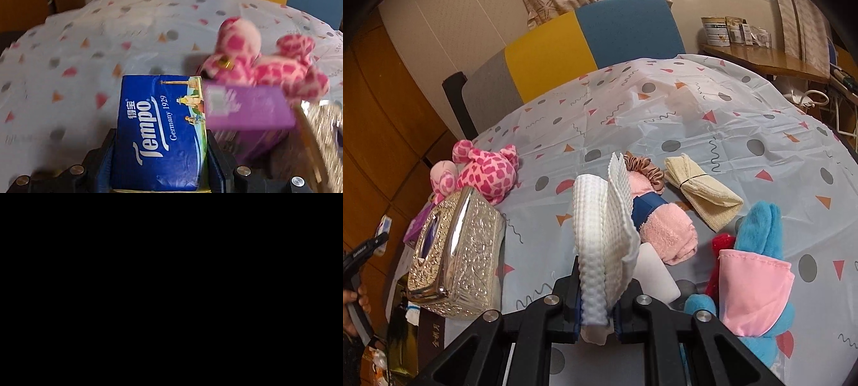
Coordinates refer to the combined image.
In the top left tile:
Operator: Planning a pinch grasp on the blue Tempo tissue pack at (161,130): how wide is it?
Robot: around 5.0 centimetres
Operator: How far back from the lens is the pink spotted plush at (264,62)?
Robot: around 28.0 centimetres
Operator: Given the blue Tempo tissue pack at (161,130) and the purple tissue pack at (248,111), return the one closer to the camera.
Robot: the blue Tempo tissue pack
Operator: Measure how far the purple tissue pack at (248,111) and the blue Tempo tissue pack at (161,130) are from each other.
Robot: around 11.8 centimetres
